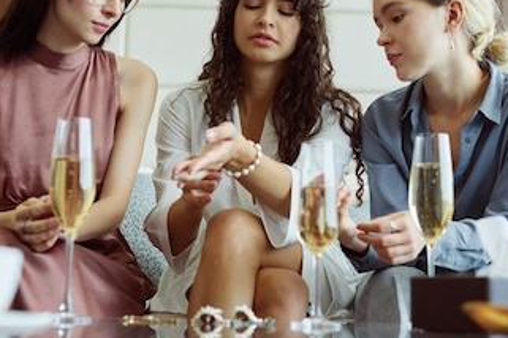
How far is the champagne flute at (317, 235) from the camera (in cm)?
115.4
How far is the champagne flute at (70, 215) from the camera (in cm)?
116.6
